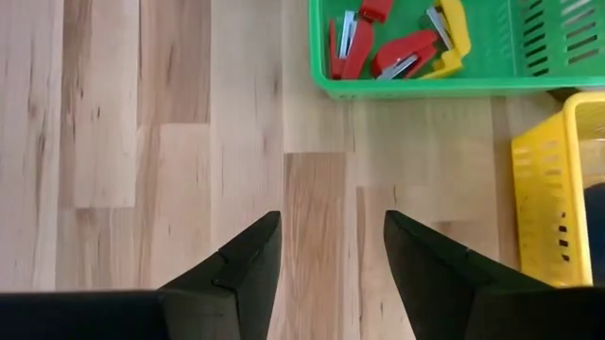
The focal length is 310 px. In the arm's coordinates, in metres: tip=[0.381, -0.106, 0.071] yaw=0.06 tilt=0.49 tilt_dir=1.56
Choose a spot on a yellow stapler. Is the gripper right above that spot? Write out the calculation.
Yellow stapler: pixel (454, 34)
Spot straight below the gripper: (321, 217)
Error right in the image ≈ 0.076 m
Error up in the image ≈ 0.107 m
Image right, in the arm's axes = (cos(yaw), sin(yaw)) = (cos(0.06), sin(0.06)) = (0.998, 0.060)
Image up, in the arm's axes = (-sin(yaw), cos(yaw)) = (-0.060, 0.998)
Move = error right × image right + error up × image up = 0.076 × (0.998, 0.060) + 0.107 × (-0.060, 0.998) = (0.069, 0.111) m
Target = tip + move = (0.381, -0.106) + (0.069, 0.111) = (0.450, 0.005) m
Length of the move = √(0.069² + 0.111²) = 0.131 m
Lined up (within 0.02 m)? 0.131 ≥ 0.02, so no
